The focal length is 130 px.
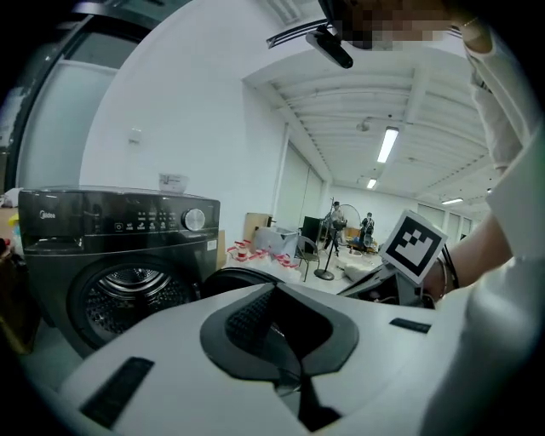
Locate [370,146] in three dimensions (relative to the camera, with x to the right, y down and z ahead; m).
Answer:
(2.212, -1.644, 2.292)

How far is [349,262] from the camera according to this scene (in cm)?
259.5

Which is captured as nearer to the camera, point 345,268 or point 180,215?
point 180,215

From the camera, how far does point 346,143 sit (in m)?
2.51

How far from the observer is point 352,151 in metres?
2.75

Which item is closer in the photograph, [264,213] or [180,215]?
[180,215]

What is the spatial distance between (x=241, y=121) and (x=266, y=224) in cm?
153.4

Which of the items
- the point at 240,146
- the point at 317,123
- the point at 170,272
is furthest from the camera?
the point at 317,123

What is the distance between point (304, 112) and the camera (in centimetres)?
190.6

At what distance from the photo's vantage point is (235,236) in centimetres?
168.4

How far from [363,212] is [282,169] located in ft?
14.29

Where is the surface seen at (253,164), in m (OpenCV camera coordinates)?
(-0.265, -0.745, 1.677)

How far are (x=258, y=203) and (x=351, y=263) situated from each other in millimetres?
2406

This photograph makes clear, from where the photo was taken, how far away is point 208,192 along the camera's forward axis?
1.25 m

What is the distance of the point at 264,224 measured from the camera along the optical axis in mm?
2085

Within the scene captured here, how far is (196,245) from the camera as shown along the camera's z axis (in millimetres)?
372

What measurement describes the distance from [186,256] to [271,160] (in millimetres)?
1959
